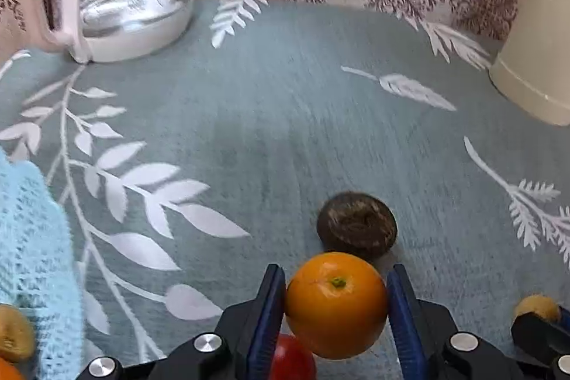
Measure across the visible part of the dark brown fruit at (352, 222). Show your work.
True span ≈ 4.3 cm
Edges: (318, 215), (397, 233)
Span in the image = sqrt((397 - 318)^2 + (233 - 215)^2) = 81 px
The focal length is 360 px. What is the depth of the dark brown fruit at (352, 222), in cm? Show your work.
Depth = focal length * true span / span in the image = 360 * 4.3 / 81 = 19.1 cm
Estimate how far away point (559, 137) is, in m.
0.338
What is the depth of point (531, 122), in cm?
34.4
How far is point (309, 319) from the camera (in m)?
0.104
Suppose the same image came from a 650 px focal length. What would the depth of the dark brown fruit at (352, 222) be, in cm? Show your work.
Depth = focal length * true span / span in the image = 650 * 4.3 / 81 = 34.5 cm
